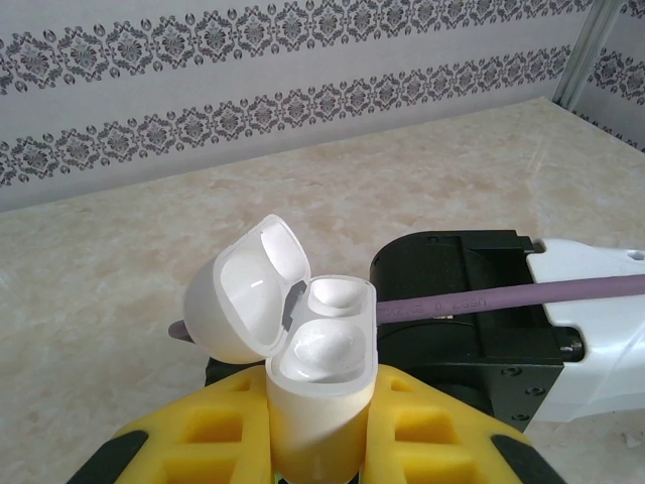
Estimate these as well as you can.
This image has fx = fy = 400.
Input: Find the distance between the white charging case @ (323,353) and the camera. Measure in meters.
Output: 0.082m or so.
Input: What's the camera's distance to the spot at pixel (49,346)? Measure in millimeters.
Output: Roughly 448mm from the viewpoint.
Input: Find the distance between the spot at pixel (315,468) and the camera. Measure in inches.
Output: Estimated at 2.9in.
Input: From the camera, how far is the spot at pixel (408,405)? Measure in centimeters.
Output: About 7.1cm.
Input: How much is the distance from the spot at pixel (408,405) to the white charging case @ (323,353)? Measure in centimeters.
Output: 2.0cm or so.
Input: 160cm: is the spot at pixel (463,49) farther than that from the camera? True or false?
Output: false
